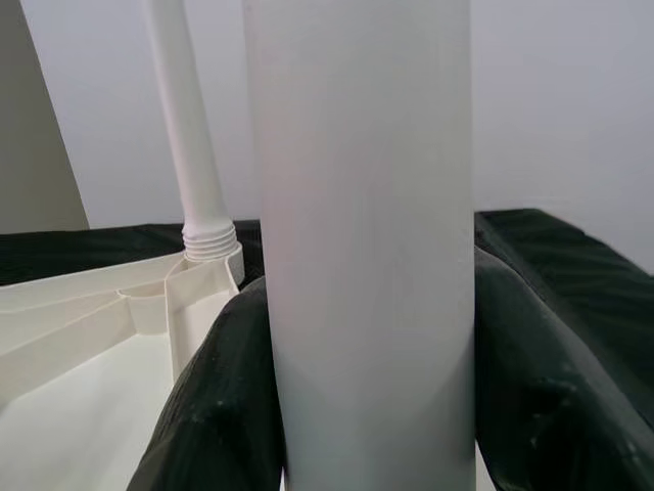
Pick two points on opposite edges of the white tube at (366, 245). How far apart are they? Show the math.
Real span ≈ 3.3 cm
Edge pixels: (264, 247), (472, 243)
Span in the image = √((472 − 264)² + (247 − 243)²) = 208 px
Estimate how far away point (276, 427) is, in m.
0.068
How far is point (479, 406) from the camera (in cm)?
6.6
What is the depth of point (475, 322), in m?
0.066
